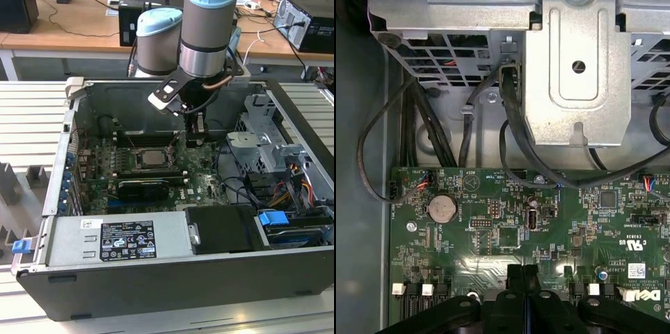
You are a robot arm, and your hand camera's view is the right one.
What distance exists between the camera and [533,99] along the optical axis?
0.124m

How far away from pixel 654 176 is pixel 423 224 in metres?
0.177

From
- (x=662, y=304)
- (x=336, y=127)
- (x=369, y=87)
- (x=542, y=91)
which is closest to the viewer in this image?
(x=542, y=91)

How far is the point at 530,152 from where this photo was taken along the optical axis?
143 millimetres

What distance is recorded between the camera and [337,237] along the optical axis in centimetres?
14.6

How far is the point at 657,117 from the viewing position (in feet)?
0.718

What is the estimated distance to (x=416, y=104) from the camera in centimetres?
22.2

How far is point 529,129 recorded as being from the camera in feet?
0.408

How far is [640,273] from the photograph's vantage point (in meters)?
0.202

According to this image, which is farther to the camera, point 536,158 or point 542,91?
point 536,158

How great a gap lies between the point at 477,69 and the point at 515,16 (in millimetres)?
56

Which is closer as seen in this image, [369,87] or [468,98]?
[369,87]

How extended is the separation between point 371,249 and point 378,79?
0.115m

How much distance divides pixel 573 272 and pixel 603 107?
0.431 ft

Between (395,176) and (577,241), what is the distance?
5.61 inches

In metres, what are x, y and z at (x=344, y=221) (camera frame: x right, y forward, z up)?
(-0.088, 0.153, -0.030)

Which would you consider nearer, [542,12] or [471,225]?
[542,12]

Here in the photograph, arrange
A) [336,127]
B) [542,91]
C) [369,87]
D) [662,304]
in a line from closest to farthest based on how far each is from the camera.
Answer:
1. [542,91]
2. [336,127]
3. [369,87]
4. [662,304]

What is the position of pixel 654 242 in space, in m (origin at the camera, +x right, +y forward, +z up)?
(0.113, 0.202, -0.057)

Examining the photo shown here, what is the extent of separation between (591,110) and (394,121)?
0.152m

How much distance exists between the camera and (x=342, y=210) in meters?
0.151

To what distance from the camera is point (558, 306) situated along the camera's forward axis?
101 mm

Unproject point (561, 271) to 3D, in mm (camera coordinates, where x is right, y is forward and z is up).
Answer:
(44, 203, -77)
